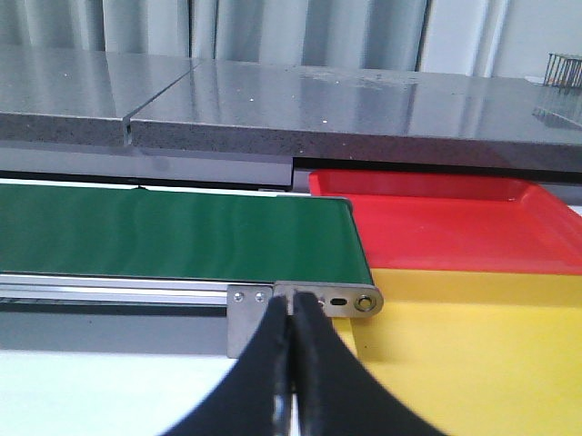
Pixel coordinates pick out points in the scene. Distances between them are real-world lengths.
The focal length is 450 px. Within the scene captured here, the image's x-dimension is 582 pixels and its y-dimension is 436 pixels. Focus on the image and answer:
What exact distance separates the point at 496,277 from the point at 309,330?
380 mm

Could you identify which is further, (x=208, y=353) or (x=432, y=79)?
(x=432, y=79)

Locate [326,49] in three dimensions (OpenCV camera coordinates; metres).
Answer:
(0.105, -0.429, 1.221)

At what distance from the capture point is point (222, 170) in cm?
63.9

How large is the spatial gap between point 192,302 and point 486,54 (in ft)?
3.703

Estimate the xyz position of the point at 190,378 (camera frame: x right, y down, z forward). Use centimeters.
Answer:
(-7.2, 12.5, 33.0)

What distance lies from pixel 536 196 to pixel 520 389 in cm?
36.1

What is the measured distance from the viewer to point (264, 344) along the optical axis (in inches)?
3.42

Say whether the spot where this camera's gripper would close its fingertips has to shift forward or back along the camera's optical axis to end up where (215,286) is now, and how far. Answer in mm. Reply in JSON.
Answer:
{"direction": "forward", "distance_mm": 207}

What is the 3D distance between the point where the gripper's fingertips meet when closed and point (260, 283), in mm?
211

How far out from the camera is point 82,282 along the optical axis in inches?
12.53

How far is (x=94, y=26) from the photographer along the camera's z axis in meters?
1.157

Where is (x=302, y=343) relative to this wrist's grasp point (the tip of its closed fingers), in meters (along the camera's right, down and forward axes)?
(0.000, -0.005, -0.029)

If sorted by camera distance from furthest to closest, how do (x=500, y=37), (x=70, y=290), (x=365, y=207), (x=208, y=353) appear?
1. (x=500, y=37)
2. (x=365, y=207)
3. (x=208, y=353)
4. (x=70, y=290)

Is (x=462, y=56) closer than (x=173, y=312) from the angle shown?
No

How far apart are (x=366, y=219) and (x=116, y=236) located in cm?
31.8

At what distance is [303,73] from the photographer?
3.388 ft

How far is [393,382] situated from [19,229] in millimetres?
321

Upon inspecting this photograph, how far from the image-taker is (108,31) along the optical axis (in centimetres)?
115.2

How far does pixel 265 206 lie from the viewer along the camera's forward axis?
1.432ft

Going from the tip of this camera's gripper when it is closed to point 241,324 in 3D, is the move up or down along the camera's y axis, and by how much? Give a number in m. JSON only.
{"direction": "down", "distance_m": 0.056}

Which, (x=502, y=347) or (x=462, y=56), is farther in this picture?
(x=462, y=56)

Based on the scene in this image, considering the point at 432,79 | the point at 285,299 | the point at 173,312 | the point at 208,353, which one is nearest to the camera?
the point at 285,299

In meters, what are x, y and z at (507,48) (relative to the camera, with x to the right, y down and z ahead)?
(0.571, -0.414, 1.176)

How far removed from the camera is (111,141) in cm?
60.3

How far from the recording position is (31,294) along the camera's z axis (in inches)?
12.61

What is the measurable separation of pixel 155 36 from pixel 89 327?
96.4 cm
